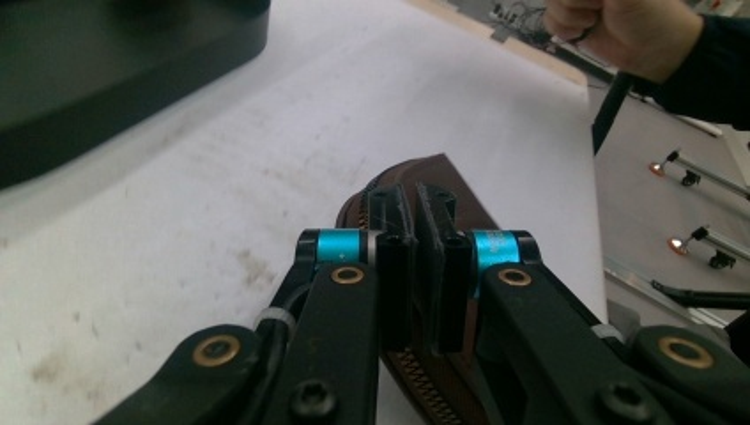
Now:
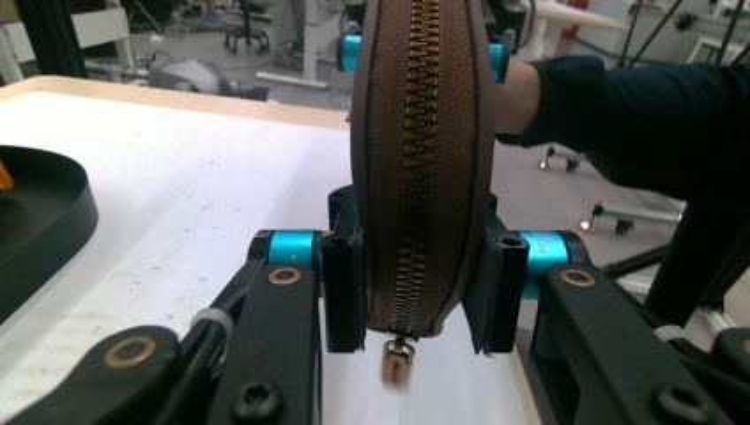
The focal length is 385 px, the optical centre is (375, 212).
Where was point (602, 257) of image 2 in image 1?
[679, 282]
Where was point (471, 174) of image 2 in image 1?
moved
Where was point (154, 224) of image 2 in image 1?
[311, 61]
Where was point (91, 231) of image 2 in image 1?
[262, 47]
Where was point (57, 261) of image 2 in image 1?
[237, 60]
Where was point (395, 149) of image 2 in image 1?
moved
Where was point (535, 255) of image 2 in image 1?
on the gripper
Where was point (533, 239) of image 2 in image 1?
on the gripper
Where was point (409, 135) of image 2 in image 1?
moved
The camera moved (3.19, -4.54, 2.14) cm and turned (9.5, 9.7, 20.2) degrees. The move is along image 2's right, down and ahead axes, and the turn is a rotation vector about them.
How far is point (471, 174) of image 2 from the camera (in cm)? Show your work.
In image 1: it moved, so can't triangulate
Depth ≈ 8.1 cm
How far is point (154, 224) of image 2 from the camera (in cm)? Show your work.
In image 1: (311, 61)
Lens distortion: small
With the camera's turn undone = (311, 61) rotated by (-9.5, -9.7, -20.2) degrees = (209, 166)
Parallax in y = 166 - 224 = -58 px
Pixels from centre = 166 - 212 = -46 px
Depth = (focal length · move down - pixels from centre · move ahead) / parallax = (385 · (-4.54) - (-46) · 2.14) / (-58) = (-1747.9 - (-98.44)) / (-58) = -1649.46 / (-58) = 28.4 cm
